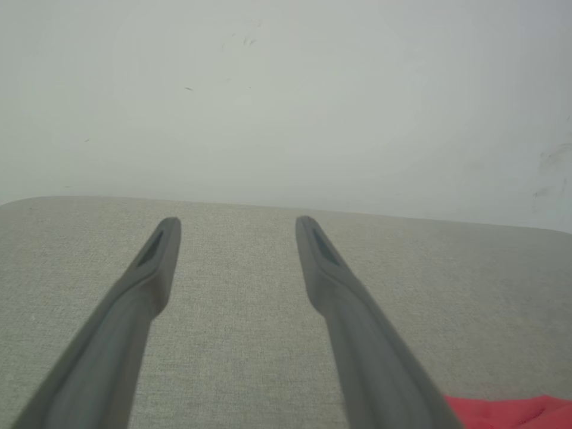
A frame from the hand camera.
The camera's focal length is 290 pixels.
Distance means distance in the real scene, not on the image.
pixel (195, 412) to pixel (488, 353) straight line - 0.265 m
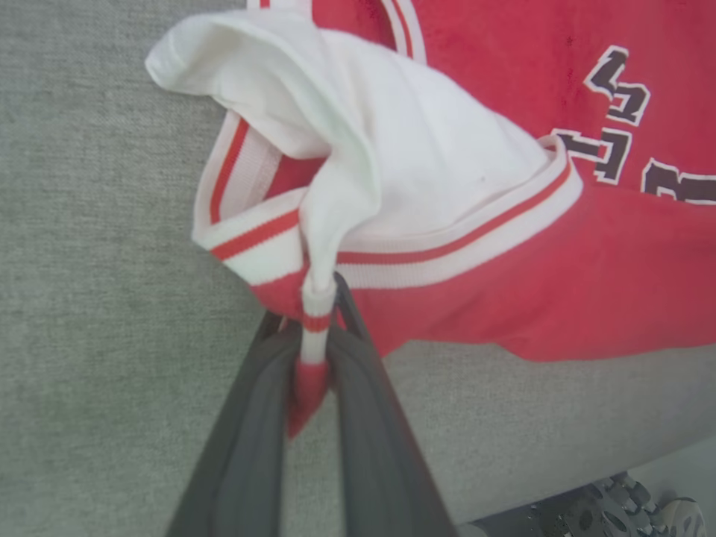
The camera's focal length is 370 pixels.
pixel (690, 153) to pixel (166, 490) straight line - 0.296 m
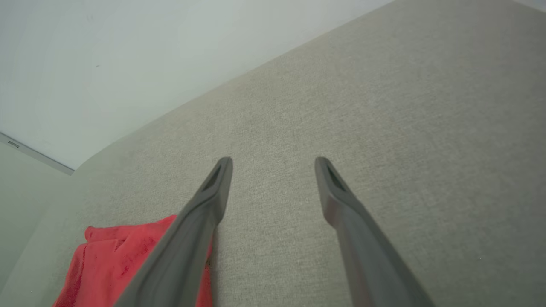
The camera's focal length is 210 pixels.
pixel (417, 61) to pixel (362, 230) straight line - 0.265 m
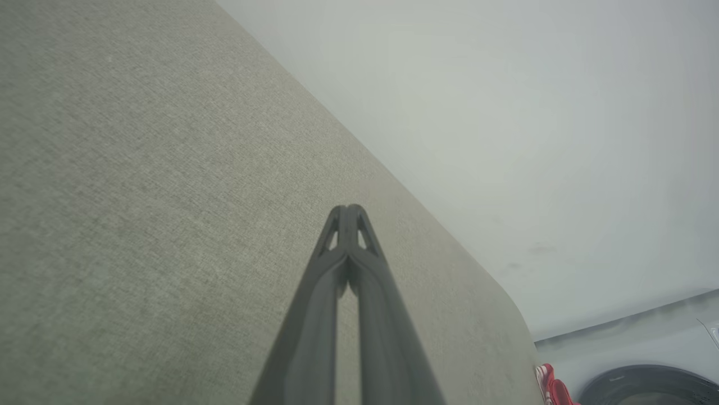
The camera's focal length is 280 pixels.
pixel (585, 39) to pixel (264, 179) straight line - 0.643 m
